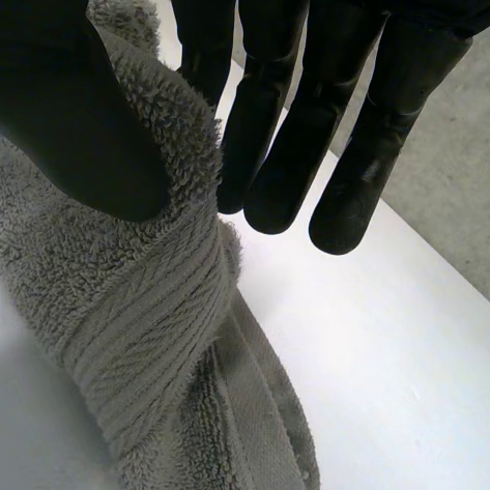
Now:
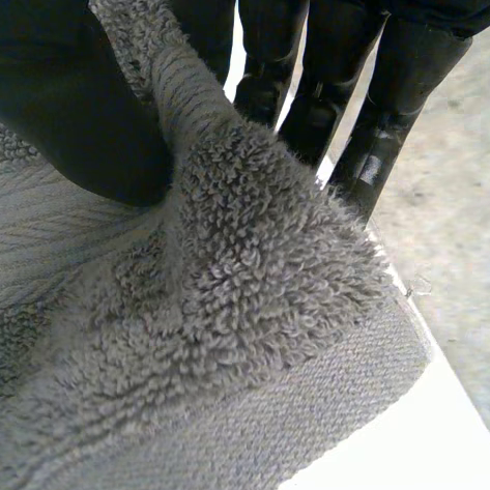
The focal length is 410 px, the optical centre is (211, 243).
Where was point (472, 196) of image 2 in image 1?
[451, 130]
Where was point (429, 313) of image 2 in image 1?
[442, 243]
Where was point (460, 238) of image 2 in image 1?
[451, 171]
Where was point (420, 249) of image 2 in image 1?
[417, 189]
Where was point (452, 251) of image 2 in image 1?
[446, 183]
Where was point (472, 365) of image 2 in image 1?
out of view
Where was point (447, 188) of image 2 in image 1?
[426, 129]
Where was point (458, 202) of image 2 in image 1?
[440, 139]
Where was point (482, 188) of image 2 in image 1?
[457, 120]
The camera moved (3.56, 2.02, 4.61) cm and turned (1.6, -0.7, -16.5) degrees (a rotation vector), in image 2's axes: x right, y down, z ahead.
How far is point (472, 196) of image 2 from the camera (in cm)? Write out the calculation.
In image 1: (451, 130)
Lens distortion: small
Without the rotation = (451, 130) rotated by (-1.6, 0.7, 16.5) degrees = (477, 215)
Shift in y = 215 - 196 = 19 px
Pixels from centre = 215 - 243 = -28 px
Depth = (focal length · move down - pixels from centre · move ahead) / shift = (410 · 2.02 - (-28) · 4.61) / 19 = (828.2 - (-129.08)) / 19 = 957.28 / 19 = 50.4 cm
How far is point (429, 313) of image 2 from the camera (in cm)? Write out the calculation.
In image 1: (442, 243)
Lens distortion: small
Without the rotation = (442, 243) rotated by (-1.6, 0.7, 16.5) degrees = (438, 321)
Shift in x = 438 - 429 = 9 px, too small to triangulate
Depth by eye ≈ 54.1 cm
